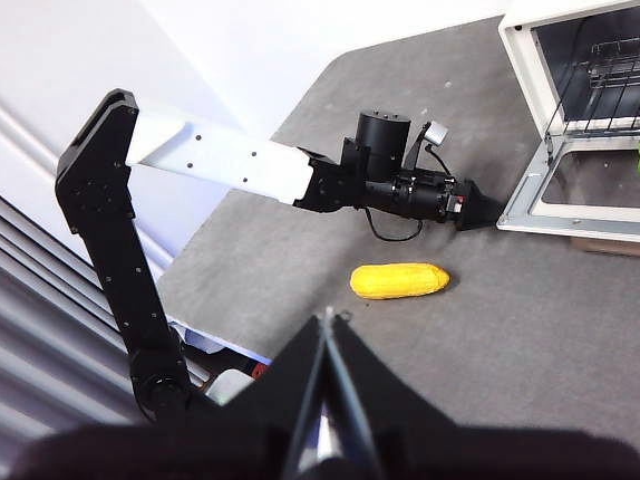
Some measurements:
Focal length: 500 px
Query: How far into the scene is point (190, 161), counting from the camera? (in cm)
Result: 49.5 centimeters
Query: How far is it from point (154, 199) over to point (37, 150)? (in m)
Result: 0.351 meters
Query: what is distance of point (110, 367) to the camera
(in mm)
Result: 1599 millimeters
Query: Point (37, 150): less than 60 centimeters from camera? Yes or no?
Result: no
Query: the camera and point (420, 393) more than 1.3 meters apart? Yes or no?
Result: no
